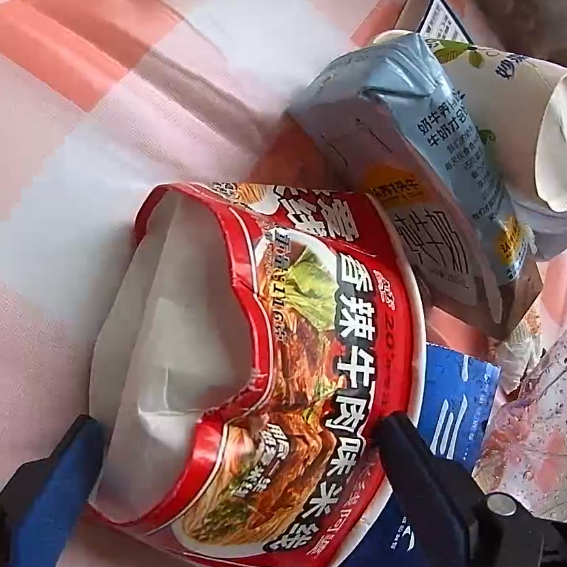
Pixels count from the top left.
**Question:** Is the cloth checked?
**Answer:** Yes, the cloth has a checked pattern.

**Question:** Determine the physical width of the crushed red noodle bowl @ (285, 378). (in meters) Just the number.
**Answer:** 0.076

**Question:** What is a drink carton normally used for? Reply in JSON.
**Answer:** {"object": "drink carton", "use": "holding a drink such as milk"}

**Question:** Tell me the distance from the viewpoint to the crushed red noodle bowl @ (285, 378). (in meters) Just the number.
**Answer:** 0.086

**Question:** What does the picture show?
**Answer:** A gripper is at a crushed instant noodle container lying on a checked cloth, with a crumpled drink carton, a paper cup and other packaging beside it.

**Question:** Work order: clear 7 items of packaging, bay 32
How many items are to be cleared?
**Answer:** The work order says to clear 7 items.

